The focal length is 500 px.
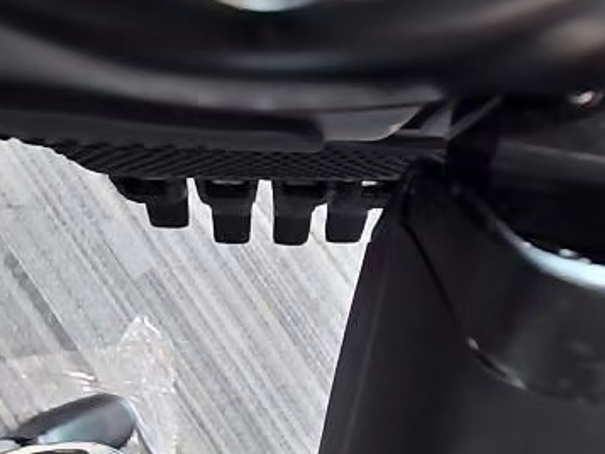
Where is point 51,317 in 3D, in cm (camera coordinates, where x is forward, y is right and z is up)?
(53.3, -27.6, -10.0)

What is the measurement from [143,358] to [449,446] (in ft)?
1.810

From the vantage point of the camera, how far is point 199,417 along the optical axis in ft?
1.814

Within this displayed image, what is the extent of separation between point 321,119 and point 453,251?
0.78 inches

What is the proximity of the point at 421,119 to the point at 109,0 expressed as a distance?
3.4 cm

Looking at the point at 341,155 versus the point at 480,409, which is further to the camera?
the point at 341,155

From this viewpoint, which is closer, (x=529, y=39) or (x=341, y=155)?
(x=529, y=39)

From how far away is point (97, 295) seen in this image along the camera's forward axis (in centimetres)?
54.6

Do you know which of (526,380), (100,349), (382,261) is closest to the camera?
(526,380)

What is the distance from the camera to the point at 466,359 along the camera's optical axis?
0.046m

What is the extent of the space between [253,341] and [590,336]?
0.559m

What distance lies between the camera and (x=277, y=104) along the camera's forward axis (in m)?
0.053

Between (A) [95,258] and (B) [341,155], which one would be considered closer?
(B) [341,155]

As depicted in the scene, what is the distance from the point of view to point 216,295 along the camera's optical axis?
575 millimetres

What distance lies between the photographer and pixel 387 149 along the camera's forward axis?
0.068 meters

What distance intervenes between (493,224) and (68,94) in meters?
0.046

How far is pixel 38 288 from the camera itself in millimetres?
535

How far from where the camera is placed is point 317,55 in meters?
0.047

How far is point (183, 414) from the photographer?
0.550 m

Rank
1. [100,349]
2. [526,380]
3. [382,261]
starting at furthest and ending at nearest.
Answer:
[100,349], [382,261], [526,380]

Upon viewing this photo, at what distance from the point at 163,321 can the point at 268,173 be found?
50.5 cm

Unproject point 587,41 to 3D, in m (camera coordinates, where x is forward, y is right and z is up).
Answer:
(0.047, 0.025, 0.016)

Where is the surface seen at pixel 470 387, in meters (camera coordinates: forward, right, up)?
(0.045, 0.015, -0.015)
